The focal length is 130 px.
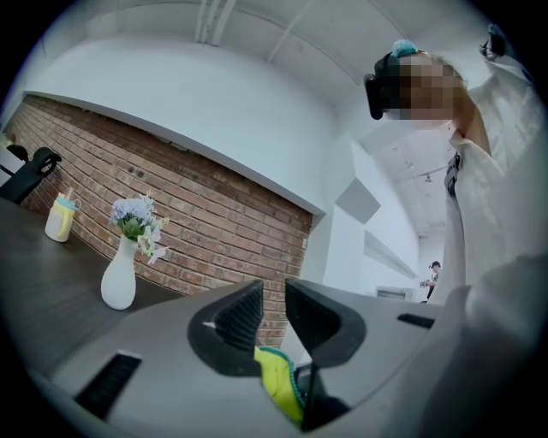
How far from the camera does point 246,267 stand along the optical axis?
2.140 ft

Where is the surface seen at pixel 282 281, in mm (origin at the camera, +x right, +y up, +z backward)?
(40, -378, -732)

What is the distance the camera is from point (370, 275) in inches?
49.02

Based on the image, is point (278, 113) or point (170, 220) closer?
point (170, 220)

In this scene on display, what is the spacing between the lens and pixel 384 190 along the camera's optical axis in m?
1.485

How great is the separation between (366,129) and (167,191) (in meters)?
1.533

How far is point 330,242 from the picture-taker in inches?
27.87

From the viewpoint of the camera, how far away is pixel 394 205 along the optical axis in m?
1.669

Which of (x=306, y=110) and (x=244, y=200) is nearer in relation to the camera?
(x=244, y=200)

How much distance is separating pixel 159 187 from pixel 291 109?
112.5 centimetres

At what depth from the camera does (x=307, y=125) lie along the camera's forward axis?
0.948 meters

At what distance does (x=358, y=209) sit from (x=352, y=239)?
0.228 meters

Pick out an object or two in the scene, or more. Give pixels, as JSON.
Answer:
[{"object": "pouch", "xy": [278, 384]}]

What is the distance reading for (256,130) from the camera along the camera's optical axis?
67.6cm

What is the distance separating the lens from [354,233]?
32.99 inches

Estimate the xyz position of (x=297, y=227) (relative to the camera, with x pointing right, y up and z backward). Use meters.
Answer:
(0.149, -0.059, -0.856)

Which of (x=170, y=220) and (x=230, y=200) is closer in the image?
(x=170, y=220)

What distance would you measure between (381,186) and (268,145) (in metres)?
1.674
